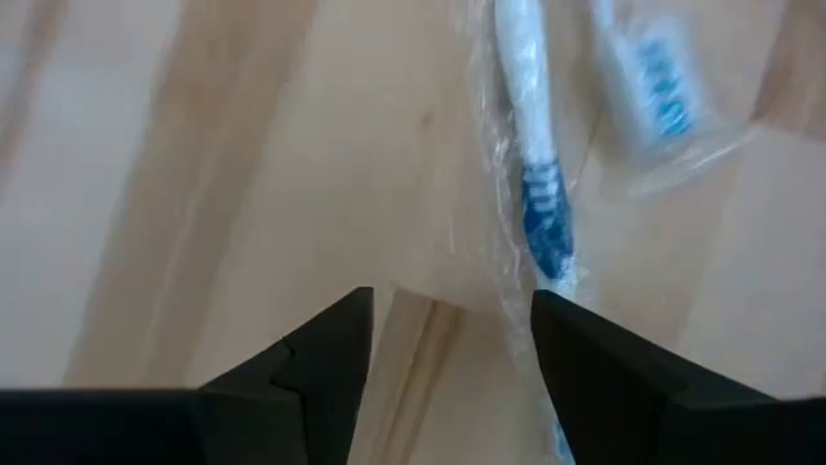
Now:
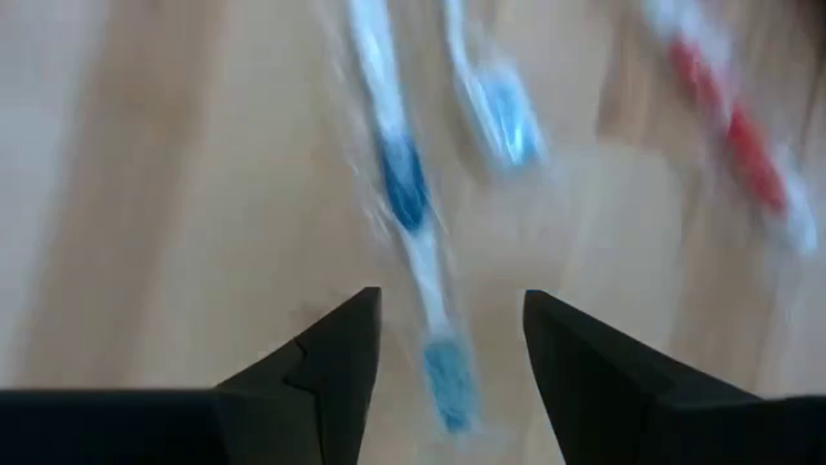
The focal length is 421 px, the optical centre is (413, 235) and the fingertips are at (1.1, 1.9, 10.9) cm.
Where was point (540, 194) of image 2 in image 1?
[685, 178]
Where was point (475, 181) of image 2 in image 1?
[608, 164]
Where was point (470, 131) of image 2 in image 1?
[608, 99]
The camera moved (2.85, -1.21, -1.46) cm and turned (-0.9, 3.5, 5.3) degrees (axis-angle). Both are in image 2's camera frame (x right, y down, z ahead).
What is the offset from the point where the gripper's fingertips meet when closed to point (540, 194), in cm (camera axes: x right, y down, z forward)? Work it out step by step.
Match in image 1: (685, 178)
Lens distortion: small
Without the rotation = (685, 178) rotated by (0.9, -3.5, -5.3) degrees = (644, 151)
Disparity in x = 644 − 540 = 104 px
Pixels from centre = 644 − 413 = 231 px
Depth = (focal length × move right − pixels from centre × move ahead) ÷ disparity = (421 × 2.85 − 231 × (-1.46)) ÷ 104 = (1199.85 − (-337.26)) ÷ 104 = 1537.11 ÷ 104 = 14.8 cm
Right of the camera = (x − centre x) × depth ÷ focal length = (540 − 413) × 14.8 ÷ 421 = 4.5 cm
Down from the camera = (y − centre y) × depth ÷ focal length = (194 − 235) × 14.8 ÷ 421 = -1.4 cm
From the fingertips = (right, down, depth) − fingertips = (4.5, -1.4, 14.8) − (1.1, 1.9, 10.9) = (3.4, -3.3, 3.9) cm
Is that point where the fingertips would close? no
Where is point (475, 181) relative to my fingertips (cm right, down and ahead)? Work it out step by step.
Match in image 1: (608, 164)
Lens distortion: small
Without the rotation = (608, 164) rotated by (0.9, -3.5, -5.3) degrees = (571, 143)
Disparity in x = 571 − 475 = 96 px
Pixels from centre = 571 − 413 = 158 px
Depth = (focal length × move right − pixels from centre × move ahead) ÷ disparity = (421 × 2.85 − 158 × (-1.46)) ÷ 96 = (1199.85 − (-230.68)) ÷ 96 = 1430.53 ÷ 96 = 14.9 cm
Right of the camera = (x − centre x) × depth ÷ focal length = (475 − 413) × 14.9 ÷ 421 = 2.2 cm
Down from the camera = (y − centre y) × depth ÷ focal length = (181 − 235) × 14.9 ÷ 421 = -1.9 cm
From the fingertips = (right, down, depth) − fingertips = (2.2, -1.9, 14.9) − (1.1, 1.9, 10.9) = (1.1, -3.8, 4.0) cm
Is that point where the fingertips would close? no
